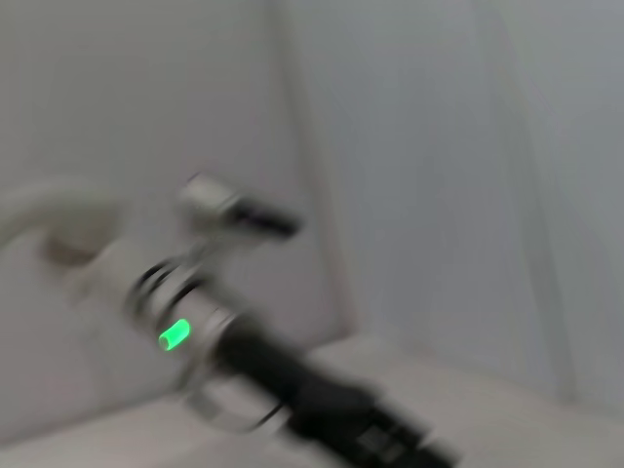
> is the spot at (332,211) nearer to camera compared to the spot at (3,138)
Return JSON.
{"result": false}
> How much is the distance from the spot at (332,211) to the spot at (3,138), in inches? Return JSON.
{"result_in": 19}
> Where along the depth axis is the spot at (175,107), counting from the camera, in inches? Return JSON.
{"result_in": 35}
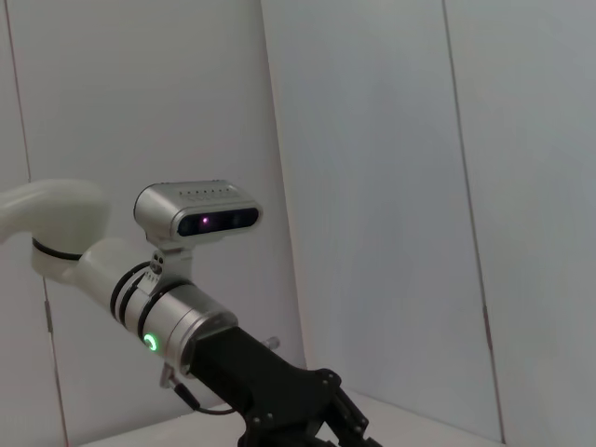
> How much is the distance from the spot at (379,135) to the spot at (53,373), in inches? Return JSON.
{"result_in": 19}
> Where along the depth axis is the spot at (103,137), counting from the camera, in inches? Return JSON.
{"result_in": 28}
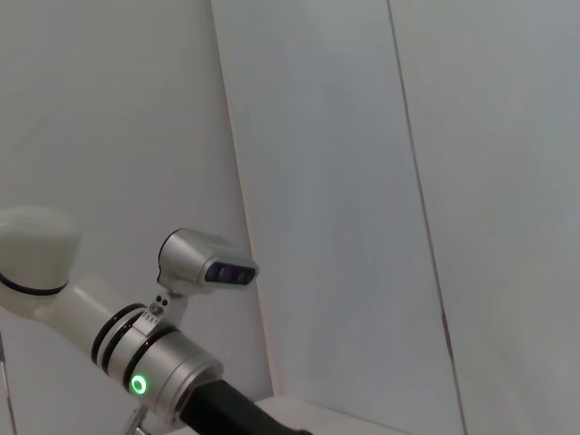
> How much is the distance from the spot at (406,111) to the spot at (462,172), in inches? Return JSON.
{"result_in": 4}
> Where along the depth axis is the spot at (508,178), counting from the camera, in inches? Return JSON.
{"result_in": 19}
